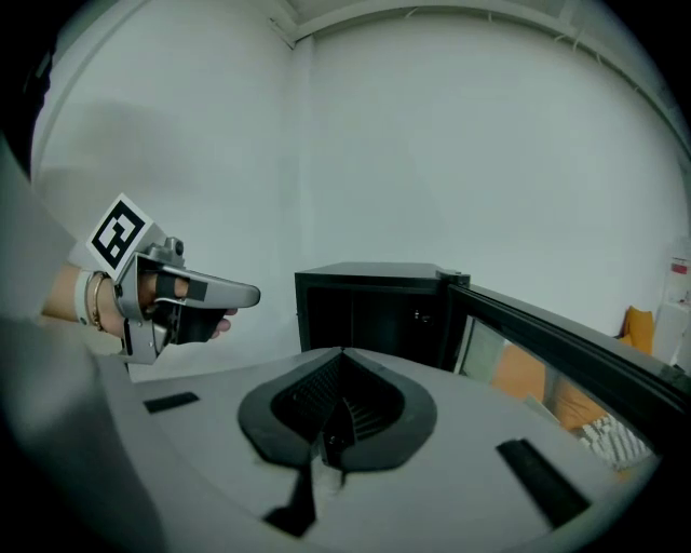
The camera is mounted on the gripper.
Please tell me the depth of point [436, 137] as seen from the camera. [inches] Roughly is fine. About 18 in.
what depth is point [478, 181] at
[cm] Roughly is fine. About 44 cm.
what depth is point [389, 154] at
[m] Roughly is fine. About 0.53 m.
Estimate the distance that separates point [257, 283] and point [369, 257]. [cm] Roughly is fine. About 56 cm.
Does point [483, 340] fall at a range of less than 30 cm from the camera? Yep.
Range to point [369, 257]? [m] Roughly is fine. About 0.65 m.
